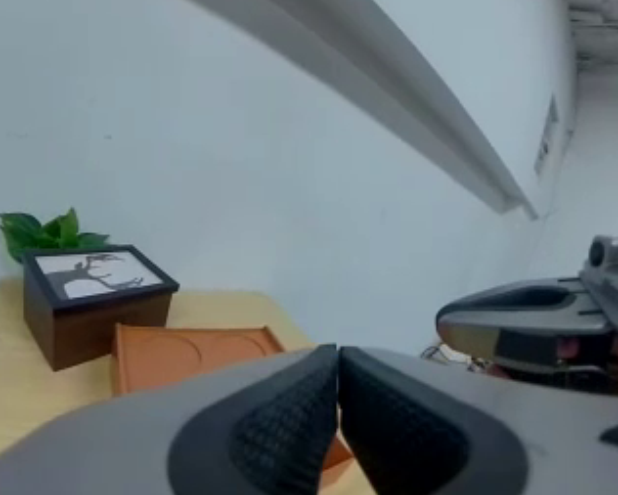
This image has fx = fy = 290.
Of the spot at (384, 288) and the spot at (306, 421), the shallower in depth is the spot at (306, 421).
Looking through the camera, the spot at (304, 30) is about 579 mm away.
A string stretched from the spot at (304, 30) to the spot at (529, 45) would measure 1293 mm.
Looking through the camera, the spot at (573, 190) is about 2055 mm away.
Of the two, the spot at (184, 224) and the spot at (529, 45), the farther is the spot at (529, 45).
